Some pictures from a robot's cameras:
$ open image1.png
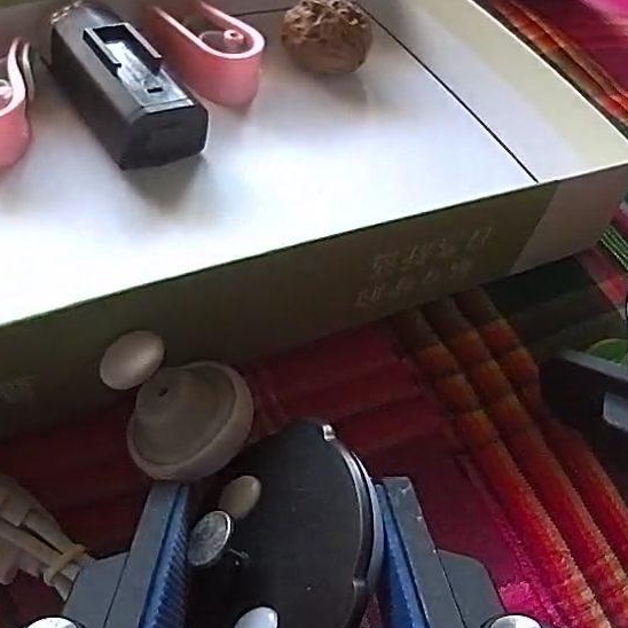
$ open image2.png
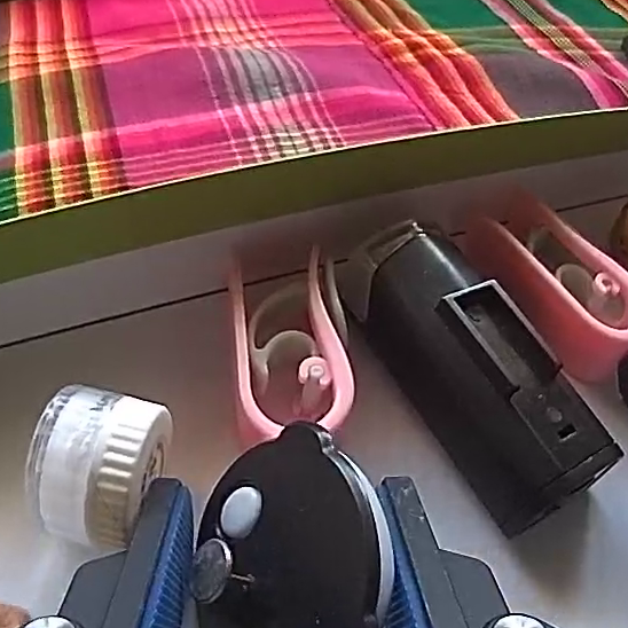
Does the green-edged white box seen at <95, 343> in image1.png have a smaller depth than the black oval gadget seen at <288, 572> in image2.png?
no
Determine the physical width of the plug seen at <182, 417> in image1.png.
roughly 0.9 in
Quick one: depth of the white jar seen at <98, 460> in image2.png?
roughly 4.2 in
